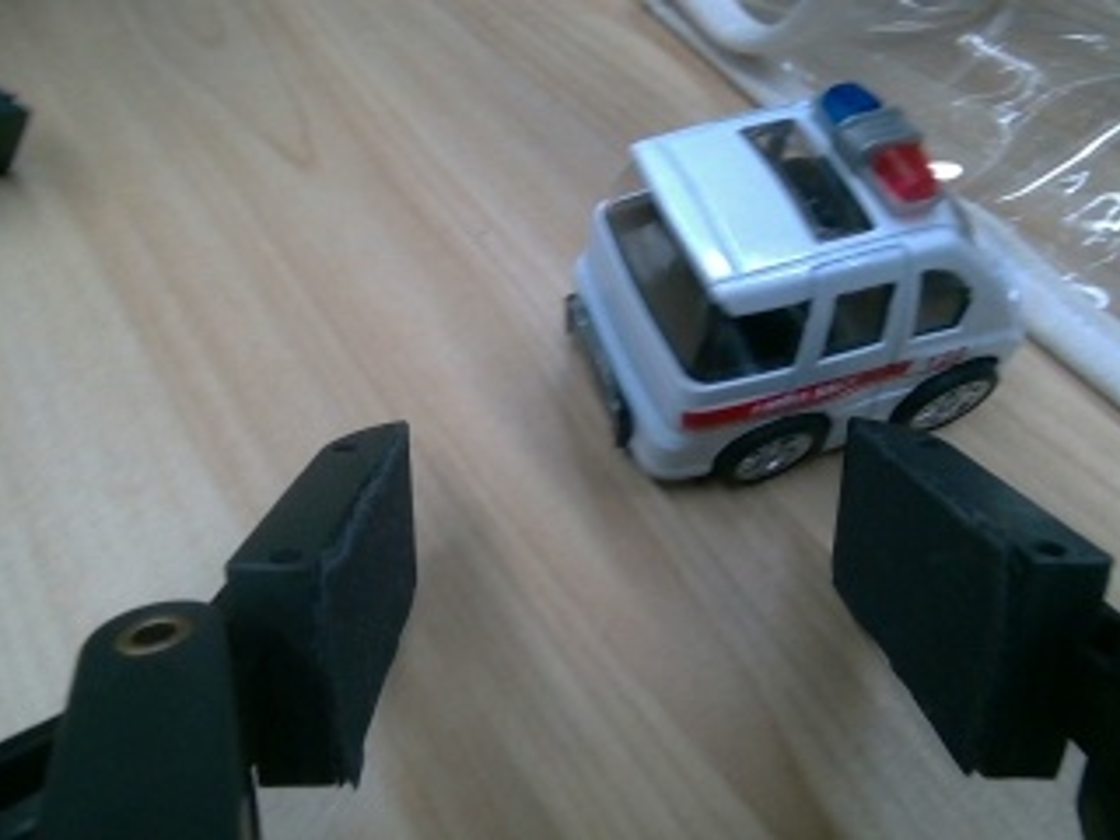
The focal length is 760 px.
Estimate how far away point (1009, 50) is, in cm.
16.3
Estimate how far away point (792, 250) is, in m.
0.095
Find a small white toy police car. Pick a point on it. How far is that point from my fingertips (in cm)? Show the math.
Where the fingertips would meet: pixel (622, 464), depth: about 11.2 cm
Small white toy police car: pixel (792, 306), depth: about 9.5 cm
Ahead = object depth - fingertip depth = 9.5 - 11.2 = -1.7 cm
Right of the fingertips: about 2.0 cm
Down from the fingertips: about -2.1 cm
Total distance = sqrt(ahead^2 + right^2 + down^2) = sqrt((-1.7)^2 + 2.0^2 + (-2.1)^2) = 3.4 cm
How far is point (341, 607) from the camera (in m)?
0.065
